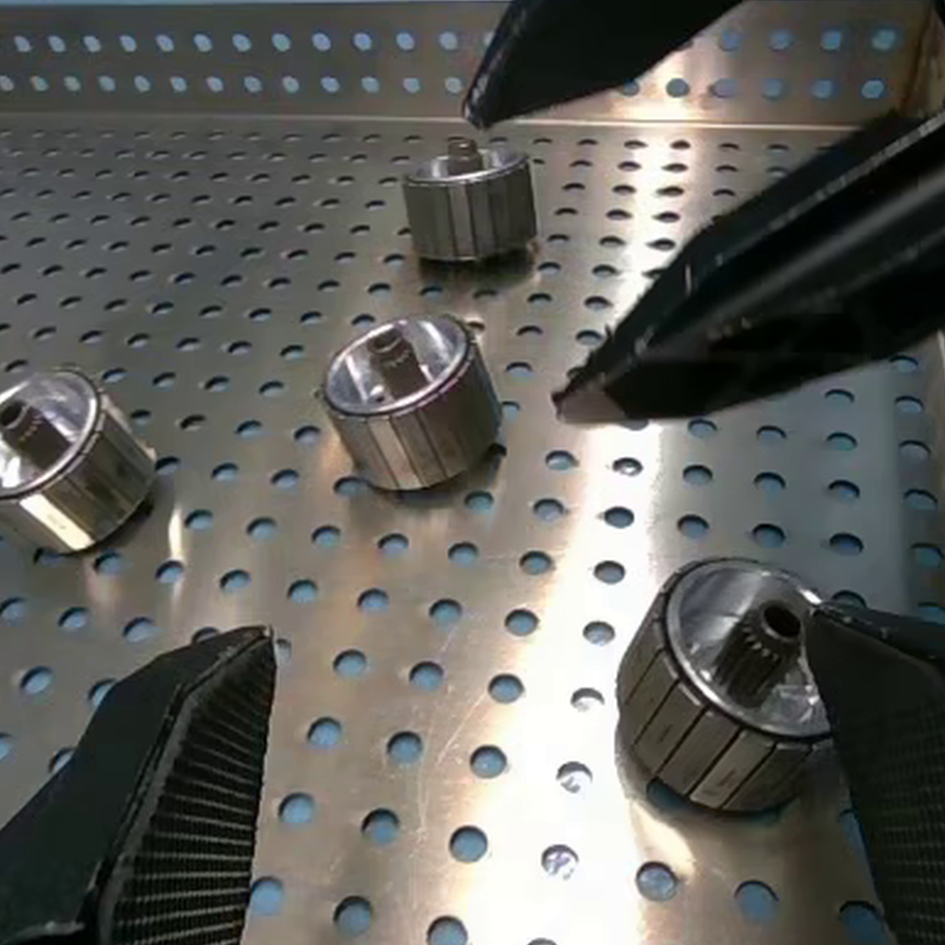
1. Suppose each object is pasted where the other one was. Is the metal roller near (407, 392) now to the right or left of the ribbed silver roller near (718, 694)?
right
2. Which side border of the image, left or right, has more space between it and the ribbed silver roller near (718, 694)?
left
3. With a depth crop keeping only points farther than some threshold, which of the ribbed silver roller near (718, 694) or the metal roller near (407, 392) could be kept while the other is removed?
the metal roller
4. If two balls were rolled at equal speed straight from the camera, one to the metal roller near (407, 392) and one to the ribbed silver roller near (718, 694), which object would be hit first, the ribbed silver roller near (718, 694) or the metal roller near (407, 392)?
the ribbed silver roller
